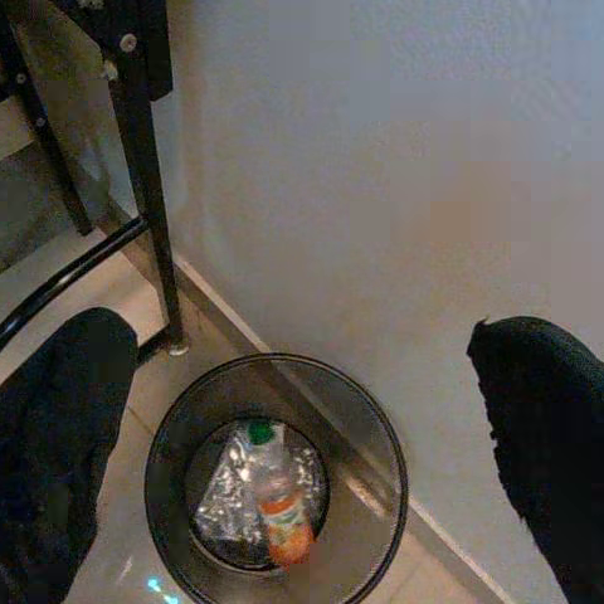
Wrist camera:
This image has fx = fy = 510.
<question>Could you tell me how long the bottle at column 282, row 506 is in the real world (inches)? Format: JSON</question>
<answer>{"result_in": 7.1}</answer>
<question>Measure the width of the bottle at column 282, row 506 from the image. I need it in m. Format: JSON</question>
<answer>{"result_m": 0.056}</answer>
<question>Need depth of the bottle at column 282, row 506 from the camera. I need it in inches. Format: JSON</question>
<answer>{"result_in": 25.6}</answer>
